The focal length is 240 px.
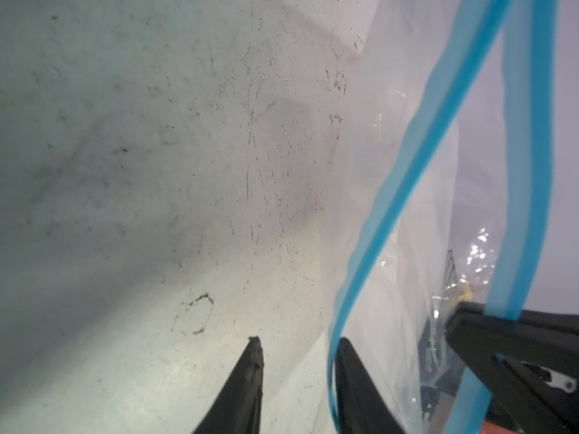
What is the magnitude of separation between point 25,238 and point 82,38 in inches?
3.40

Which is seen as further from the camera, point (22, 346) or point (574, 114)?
point (574, 114)

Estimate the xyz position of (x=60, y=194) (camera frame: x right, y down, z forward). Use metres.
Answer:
(-0.096, -0.009, 0.108)

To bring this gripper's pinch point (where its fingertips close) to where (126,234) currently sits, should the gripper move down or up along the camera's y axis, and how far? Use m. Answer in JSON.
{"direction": "up", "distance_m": 0.042}

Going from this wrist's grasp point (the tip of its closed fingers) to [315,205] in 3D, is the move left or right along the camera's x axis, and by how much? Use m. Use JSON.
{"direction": "right", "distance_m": 0.020}

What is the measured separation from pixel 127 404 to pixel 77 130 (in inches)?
4.71

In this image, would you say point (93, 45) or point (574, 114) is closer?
point (93, 45)

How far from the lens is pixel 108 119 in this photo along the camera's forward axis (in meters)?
0.121

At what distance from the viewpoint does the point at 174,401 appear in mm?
133

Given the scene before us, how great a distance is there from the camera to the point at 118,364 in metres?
0.118

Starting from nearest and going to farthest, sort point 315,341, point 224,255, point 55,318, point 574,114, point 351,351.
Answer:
point 351,351 → point 55,318 → point 224,255 → point 315,341 → point 574,114

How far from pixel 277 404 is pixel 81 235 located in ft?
0.532

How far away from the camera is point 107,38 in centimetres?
12.3

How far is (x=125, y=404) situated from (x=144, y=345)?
0.94 inches

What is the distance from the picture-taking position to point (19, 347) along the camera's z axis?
0.097 meters

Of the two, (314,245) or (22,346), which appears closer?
(22,346)

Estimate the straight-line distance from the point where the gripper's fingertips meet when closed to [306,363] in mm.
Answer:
129

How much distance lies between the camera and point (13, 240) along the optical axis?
0.322 ft

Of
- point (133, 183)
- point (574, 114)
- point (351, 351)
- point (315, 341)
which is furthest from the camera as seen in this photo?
point (574, 114)

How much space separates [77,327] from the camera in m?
0.109

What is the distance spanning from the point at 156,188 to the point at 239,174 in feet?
0.178

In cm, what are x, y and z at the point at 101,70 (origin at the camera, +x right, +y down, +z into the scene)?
(-8.9, -6.5, 12.0)

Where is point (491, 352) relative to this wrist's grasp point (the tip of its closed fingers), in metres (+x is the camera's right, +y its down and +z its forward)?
(0.076, 0.001, -0.001)

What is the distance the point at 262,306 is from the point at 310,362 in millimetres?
74

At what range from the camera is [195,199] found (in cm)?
14.9

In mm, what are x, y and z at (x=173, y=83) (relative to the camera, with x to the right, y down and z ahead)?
(-66, -72, 144)

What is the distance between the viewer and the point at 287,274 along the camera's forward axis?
0.197m
